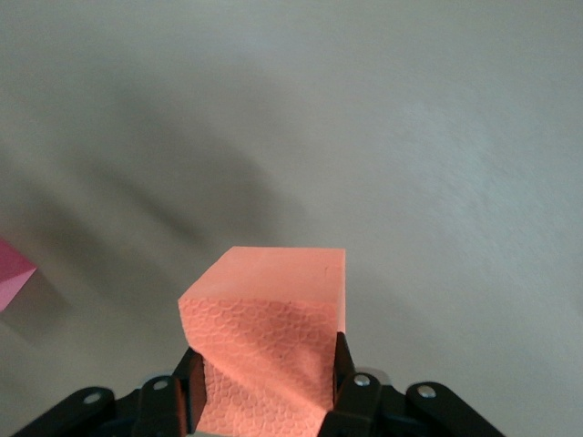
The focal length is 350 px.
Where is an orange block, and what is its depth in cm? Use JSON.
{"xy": [261, 314], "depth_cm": 12.7}
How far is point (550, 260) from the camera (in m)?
0.272
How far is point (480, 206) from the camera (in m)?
0.266
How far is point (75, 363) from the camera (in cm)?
34.4
